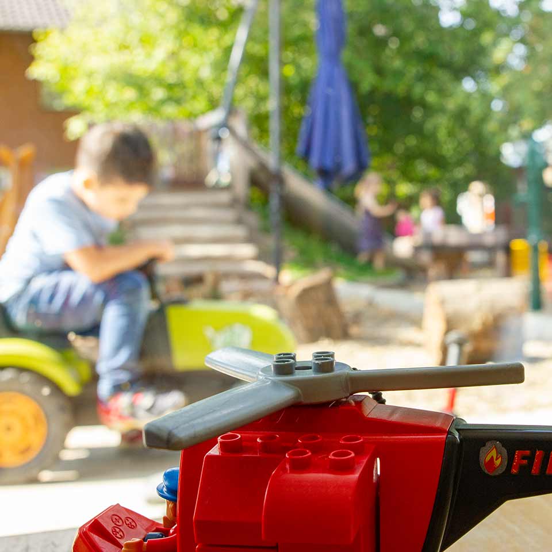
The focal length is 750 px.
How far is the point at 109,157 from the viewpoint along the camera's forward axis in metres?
2.64

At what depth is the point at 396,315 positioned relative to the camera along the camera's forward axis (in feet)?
22.2

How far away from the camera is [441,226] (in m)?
10.6

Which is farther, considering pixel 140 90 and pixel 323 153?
pixel 140 90

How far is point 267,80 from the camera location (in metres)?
13.9

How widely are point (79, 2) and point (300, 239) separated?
7719 mm

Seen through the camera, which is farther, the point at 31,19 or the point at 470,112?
the point at 31,19

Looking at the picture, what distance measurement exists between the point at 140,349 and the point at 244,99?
37.7 ft

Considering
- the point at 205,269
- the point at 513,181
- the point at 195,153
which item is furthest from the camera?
the point at 513,181

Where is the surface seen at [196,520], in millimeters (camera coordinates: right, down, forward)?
(-67, 206, 632)

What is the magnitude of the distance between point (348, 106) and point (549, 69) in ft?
13.7

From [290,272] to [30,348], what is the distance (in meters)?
6.19

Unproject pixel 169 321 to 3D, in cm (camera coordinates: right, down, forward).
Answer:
(-40, 17, 282)

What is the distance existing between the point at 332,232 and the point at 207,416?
10.5 meters

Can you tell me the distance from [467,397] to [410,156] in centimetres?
1217

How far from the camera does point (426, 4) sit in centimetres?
1356

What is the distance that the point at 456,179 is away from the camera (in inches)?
597

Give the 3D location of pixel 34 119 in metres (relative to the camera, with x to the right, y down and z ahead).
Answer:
(-5.13, -3.31, 15.91)

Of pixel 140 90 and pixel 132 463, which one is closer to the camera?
pixel 132 463

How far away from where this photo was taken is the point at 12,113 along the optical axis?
623 inches

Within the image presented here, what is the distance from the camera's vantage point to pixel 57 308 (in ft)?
8.58

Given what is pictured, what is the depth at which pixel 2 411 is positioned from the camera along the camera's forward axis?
258cm

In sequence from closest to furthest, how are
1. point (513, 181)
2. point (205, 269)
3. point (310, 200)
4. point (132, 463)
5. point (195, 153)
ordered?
point (132, 463), point (205, 269), point (195, 153), point (310, 200), point (513, 181)
